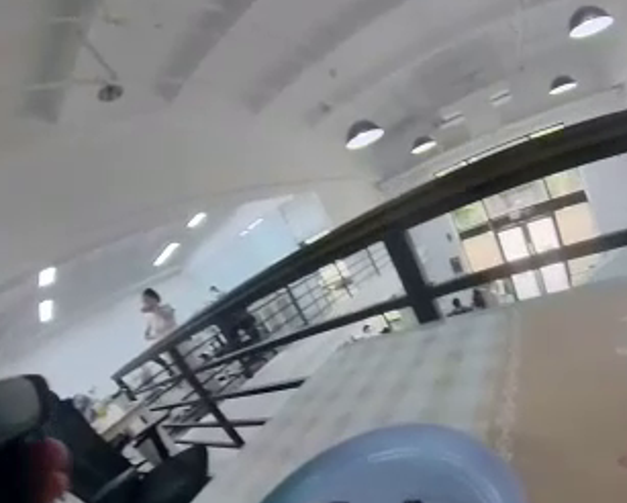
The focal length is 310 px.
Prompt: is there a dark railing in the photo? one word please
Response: yes

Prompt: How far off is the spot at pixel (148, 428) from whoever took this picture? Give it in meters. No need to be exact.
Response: about 1.4 meters

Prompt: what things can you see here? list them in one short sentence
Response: there's a dark railing, a checked tablecloth, a rounded light blue object, a black chair, hanging lamps, windows and a few people in the background.

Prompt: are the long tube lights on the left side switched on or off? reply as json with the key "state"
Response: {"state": "on"}

